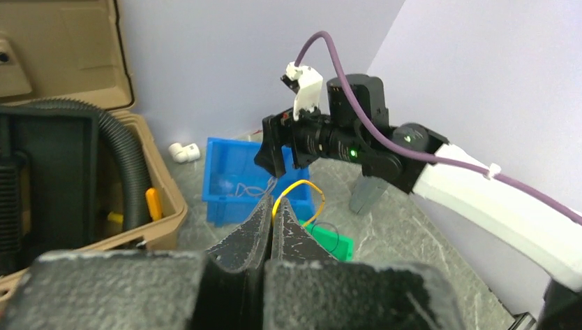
### Give the pixel coordinates of the black corrugated hose.
(127, 154)

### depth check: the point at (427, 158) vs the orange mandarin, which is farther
Can't see any orange mandarin.

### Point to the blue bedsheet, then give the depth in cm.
No blue bedsheet in this image.

